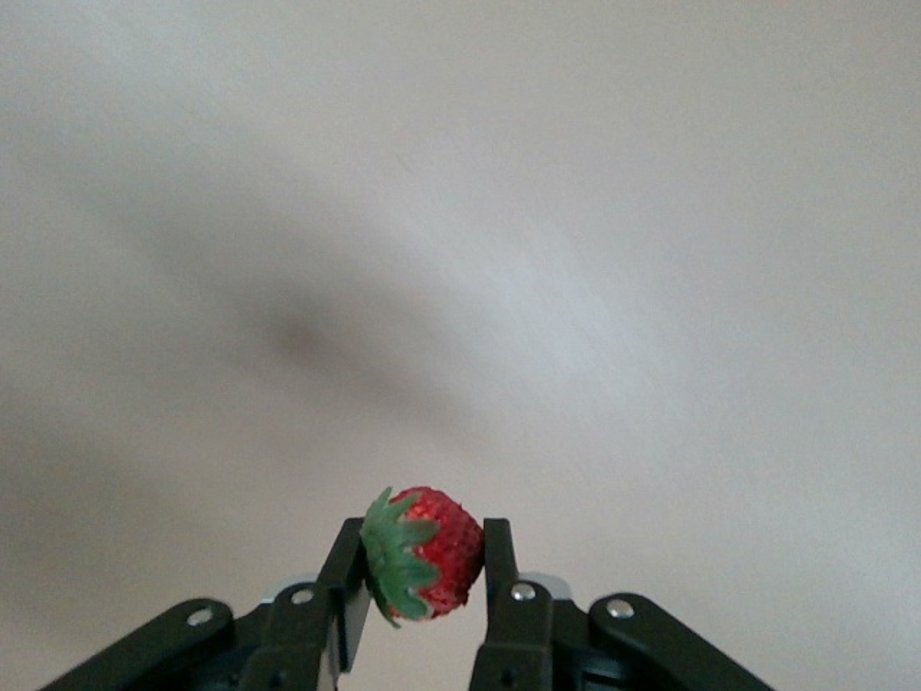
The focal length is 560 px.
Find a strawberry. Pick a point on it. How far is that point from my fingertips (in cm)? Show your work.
Where the fingertips would meet: at (427, 550), depth ≈ 16.4 cm
Strawberry: at (423, 543), depth ≈ 13.3 cm
Forward = object depth − fingertip depth = 13.3 − 16.4 = -3.1 cm
Right of the fingertips ≈ 0.1 cm
Down from the fingertips ≈ -1.3 cm
Distance = √(forward² + right² + down²) = √((-3.1)² + 0.1² + (-1.3)²) = 3.4 cm
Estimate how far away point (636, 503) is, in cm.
33.5
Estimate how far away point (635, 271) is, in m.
0.322
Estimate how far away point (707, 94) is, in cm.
31.3
